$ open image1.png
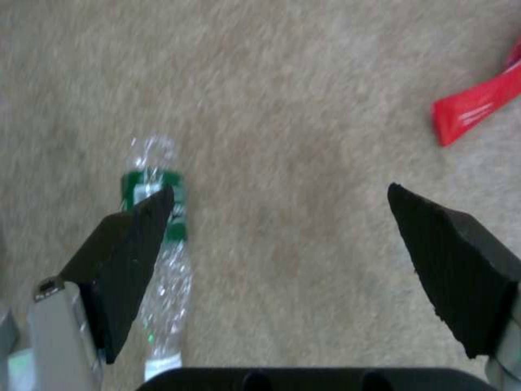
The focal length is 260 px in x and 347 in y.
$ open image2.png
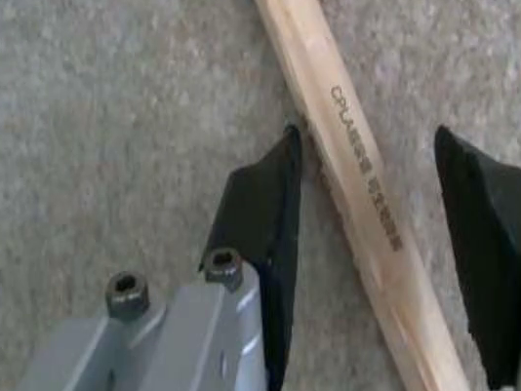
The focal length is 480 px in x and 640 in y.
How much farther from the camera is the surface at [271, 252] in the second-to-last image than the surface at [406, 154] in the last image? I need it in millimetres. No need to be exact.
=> 146
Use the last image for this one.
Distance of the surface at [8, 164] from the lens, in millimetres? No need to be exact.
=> 126
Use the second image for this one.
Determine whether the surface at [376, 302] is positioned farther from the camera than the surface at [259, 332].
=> Yes
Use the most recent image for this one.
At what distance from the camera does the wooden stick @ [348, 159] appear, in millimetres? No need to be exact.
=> 122
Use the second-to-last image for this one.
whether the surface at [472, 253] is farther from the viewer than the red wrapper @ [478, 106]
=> No
